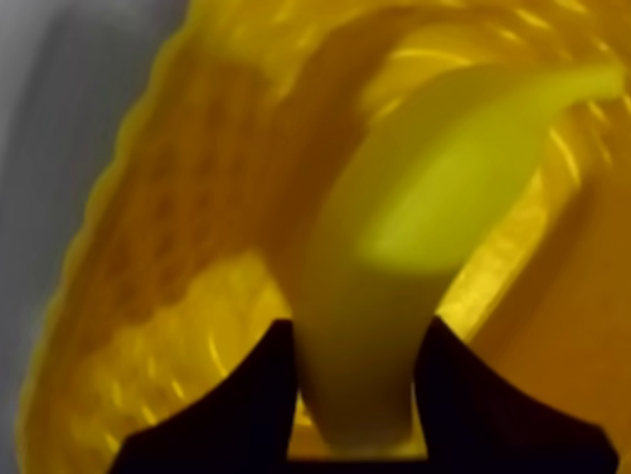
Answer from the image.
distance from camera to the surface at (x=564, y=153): 7.3 in
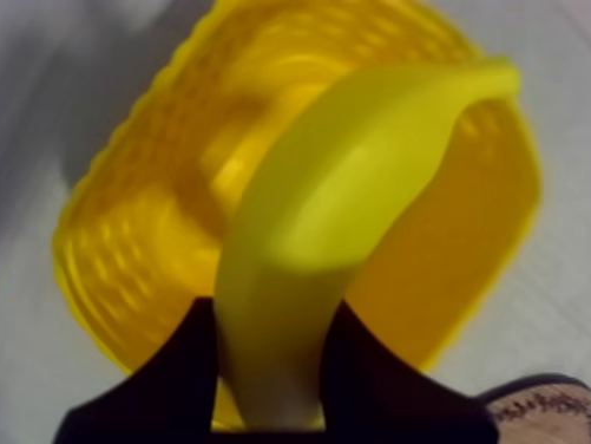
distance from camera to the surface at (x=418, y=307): 9.7 in
